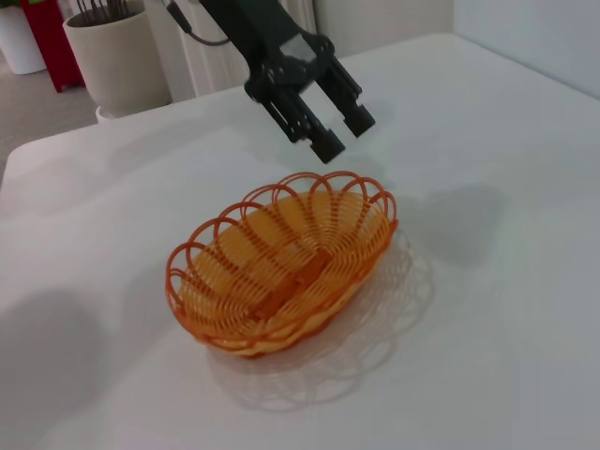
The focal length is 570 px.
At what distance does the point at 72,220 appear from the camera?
0.522 meters

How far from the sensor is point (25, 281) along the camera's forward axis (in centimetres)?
45.5

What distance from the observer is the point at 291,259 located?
1.367 ft

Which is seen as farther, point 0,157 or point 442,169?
point 0,157

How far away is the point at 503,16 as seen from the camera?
2.136 feet

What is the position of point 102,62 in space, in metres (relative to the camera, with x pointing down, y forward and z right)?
(-0.393, 1.373, -0.487)

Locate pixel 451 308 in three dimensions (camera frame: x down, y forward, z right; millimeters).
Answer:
(52, 357, 91)

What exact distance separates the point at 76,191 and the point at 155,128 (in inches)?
5.40

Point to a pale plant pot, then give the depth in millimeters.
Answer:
[113, 52], 1360 millimeters

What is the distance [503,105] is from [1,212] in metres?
0.507

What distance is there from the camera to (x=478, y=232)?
0.415 metres

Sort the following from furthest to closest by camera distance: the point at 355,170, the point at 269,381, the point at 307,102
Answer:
the point at 307,102 → the point at 355,170 → the point at 269,381

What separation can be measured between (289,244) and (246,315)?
0.241 ft

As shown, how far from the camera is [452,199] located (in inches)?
17.97

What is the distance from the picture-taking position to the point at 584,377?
303 mm

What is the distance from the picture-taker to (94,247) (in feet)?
1.572

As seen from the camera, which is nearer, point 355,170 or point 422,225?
point 422,225

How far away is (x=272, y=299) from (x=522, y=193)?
216 mm
